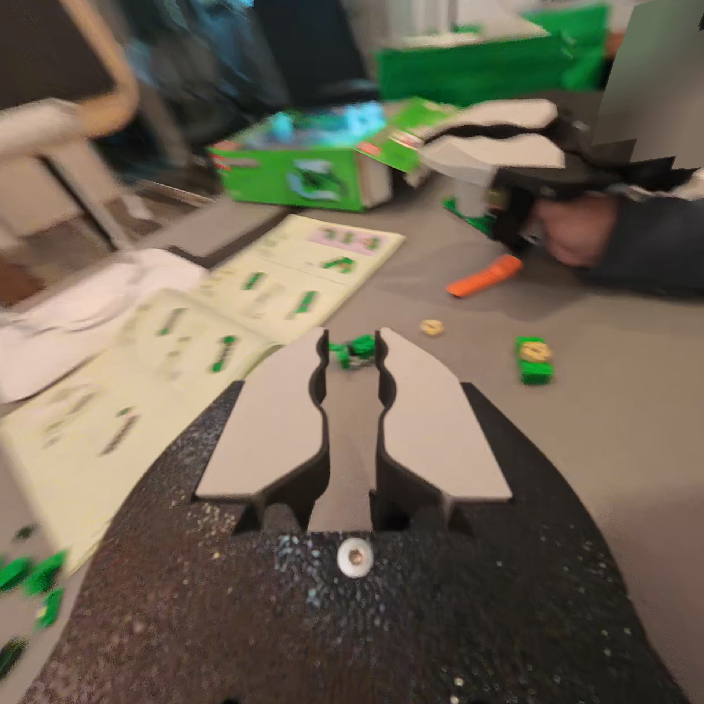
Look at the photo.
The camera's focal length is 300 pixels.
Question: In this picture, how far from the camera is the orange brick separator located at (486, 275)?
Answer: ~11 in.

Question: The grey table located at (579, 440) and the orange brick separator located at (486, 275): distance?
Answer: ~6 in.

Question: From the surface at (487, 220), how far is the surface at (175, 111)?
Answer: ~141 in.

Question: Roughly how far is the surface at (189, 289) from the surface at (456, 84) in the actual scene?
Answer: ~19 in.

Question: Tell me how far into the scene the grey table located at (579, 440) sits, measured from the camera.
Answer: ~7 in.

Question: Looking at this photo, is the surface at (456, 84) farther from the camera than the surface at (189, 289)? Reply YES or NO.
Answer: YES.

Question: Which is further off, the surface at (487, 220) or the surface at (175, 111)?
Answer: The surface at (175, 111).

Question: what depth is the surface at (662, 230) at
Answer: ~8 in.

